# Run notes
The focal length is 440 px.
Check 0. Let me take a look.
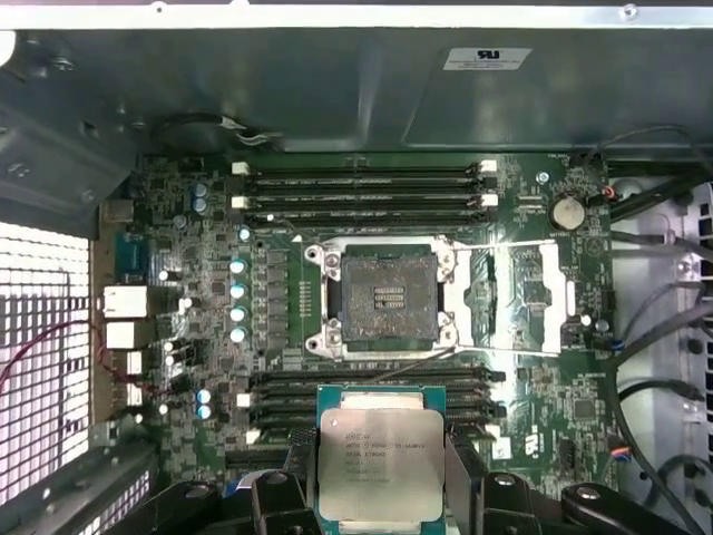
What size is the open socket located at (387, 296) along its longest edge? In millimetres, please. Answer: 140 mm
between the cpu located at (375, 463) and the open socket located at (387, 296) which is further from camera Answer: the open socket
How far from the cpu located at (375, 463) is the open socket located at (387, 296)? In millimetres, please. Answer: 132 mm
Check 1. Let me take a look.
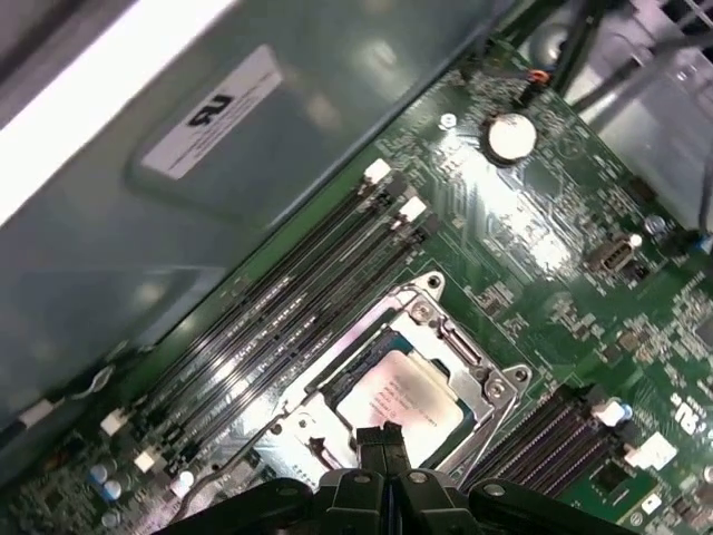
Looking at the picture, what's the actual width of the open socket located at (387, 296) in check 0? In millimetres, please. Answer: 71 mm
